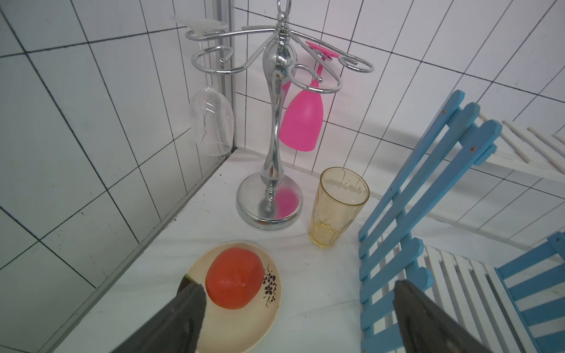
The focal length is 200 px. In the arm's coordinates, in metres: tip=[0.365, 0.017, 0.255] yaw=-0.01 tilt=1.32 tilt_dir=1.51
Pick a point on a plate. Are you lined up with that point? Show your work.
Plate: pixel (244, 324)
Going straight down, the gripper lands: below the picture
Offset right in the picture: about -0.014 m
Offset up in the picture: about 0.042 m
Picture right, in the arm's axes = (cos(yaw), sin(yaw)) = (cos(-0.01), sin(-0.01)) = (1.000, -0.010)
Picture up, in the arm's axes = (-sin(yaw), cos(yaw)) = (0.010, 1.000)
Move = offset right * picture right + offset up * picture up = -0.014 * (1.000, -0.010) + 0.042 * (0.010, 1.000) = (-0.014, 0.042) m
Target = tip + move = (0.365, 0.017) + (-0.014, 0.042) = (0.351, 0.059) m
Distance to move = sqrt((-0.014)^2 + 0.042^2) = 0.044 m
Lined up (within 0.02 m)? 0.044 >= 0.02, so no
